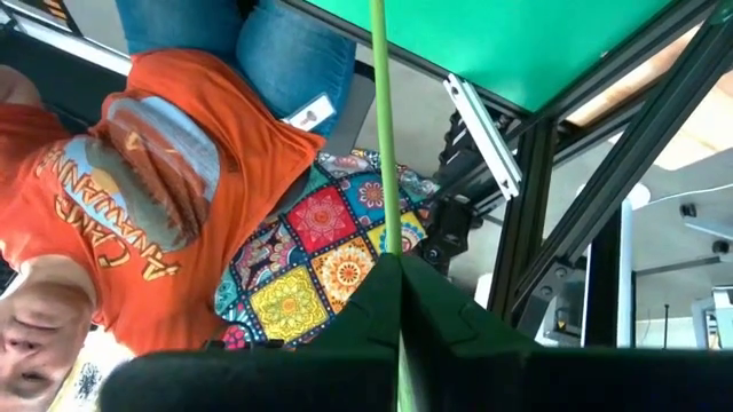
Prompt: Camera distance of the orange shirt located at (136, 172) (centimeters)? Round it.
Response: 72 cm

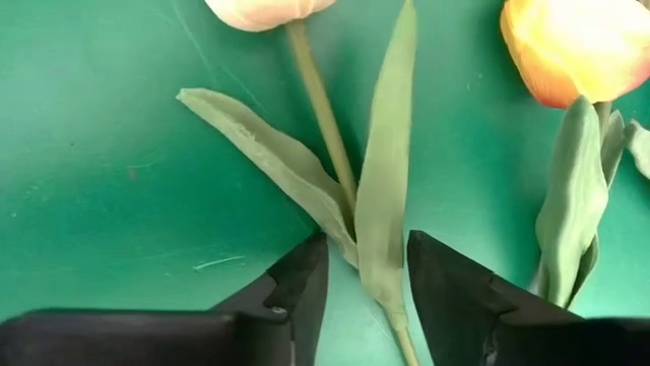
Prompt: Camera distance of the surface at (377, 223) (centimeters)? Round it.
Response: 9 cm

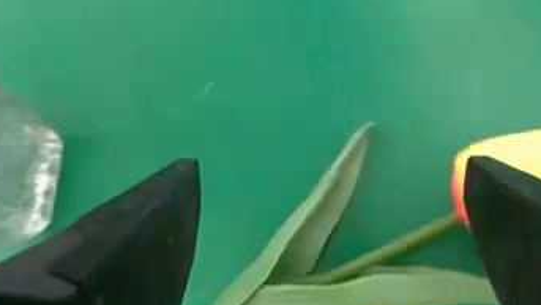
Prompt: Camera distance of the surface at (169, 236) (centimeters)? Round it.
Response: 9 cm

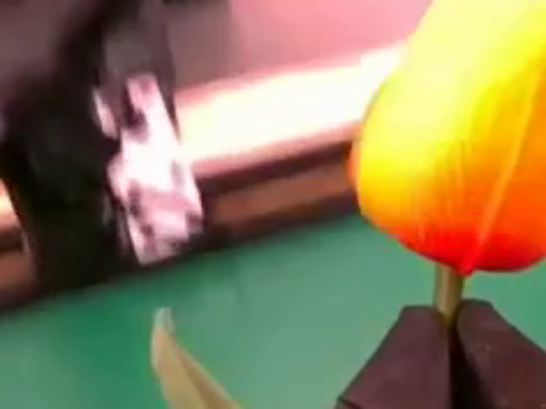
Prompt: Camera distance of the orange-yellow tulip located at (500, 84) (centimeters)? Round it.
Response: 9 cm

